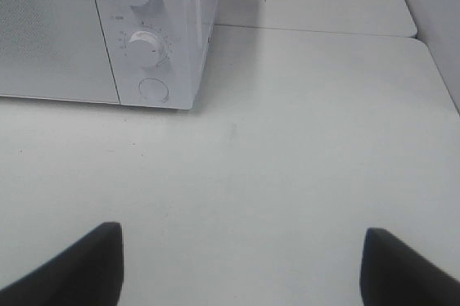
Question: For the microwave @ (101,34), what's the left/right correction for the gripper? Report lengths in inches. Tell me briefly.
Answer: Probably 5.9 inches left.

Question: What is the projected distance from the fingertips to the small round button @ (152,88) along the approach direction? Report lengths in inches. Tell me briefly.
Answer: 15.3 inches.

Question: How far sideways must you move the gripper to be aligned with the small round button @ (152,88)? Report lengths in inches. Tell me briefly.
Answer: About 4.2 inches left.

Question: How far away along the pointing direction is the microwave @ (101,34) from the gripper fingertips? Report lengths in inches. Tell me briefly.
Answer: 14.2 inches forward.

